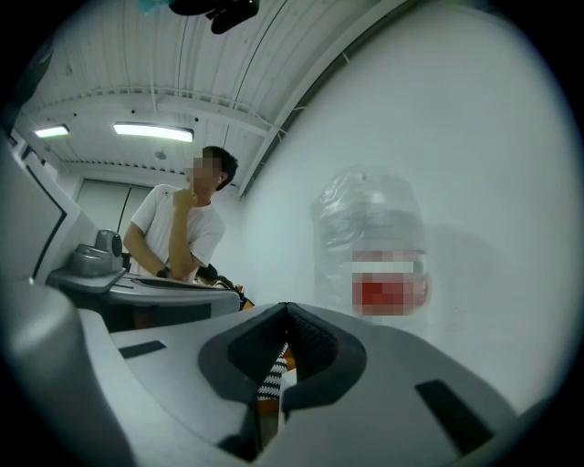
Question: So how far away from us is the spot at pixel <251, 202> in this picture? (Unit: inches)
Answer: 91.9

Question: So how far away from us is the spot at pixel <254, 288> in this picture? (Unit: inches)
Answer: 60.6

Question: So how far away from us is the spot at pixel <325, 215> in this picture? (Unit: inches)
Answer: 11.7

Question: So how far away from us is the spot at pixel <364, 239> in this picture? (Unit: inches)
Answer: 8.5

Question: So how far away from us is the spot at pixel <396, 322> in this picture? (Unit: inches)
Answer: 6.4

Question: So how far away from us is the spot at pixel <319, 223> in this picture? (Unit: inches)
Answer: 12.5

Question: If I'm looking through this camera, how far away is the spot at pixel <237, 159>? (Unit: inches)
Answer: 87.2

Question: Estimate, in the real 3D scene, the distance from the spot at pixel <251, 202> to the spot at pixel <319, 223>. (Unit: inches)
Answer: 87.3

